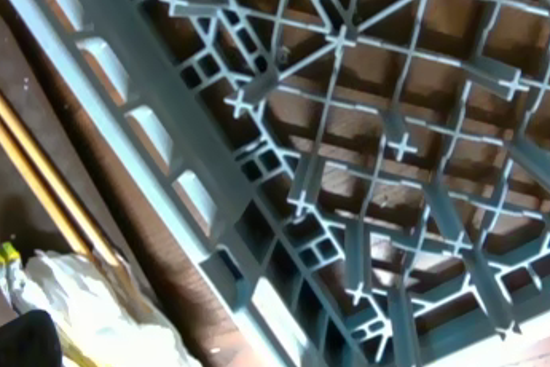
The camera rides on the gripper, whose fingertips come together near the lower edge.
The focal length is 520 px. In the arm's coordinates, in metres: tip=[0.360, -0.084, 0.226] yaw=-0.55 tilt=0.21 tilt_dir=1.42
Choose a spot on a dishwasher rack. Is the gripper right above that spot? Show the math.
Dishwasher rack: at (469, 118)
Where the gripper would land: (337, 131)
Error right in the image ≈ 0.079 m
Error up in the image ≈ 0.011 m
Image right, in the arm's axes = (cos(yaw), sin(yaw)) = (cos(-0.55), sin(-0.55)) = (0.853, -0.523)
Image up, in the arm's axes = (-sin(yaw), cos(yaw)) = (0.523, 0.853)
Move = error right · image right + error up · image up = 0.079 · (0.853, -0.523) + 0.011 · (0.523, 0.853) = (0.073, -0.032) m
Goal = tip + move = (0.360, -0.084) + (0.073, -0.032) = (0.433, -0.116) m
Length of the move = √(0.073² + (-0.032)²) = 0.080 m
Lined up (within 0.02 m)? 0.080 ≥ 0.02, so no
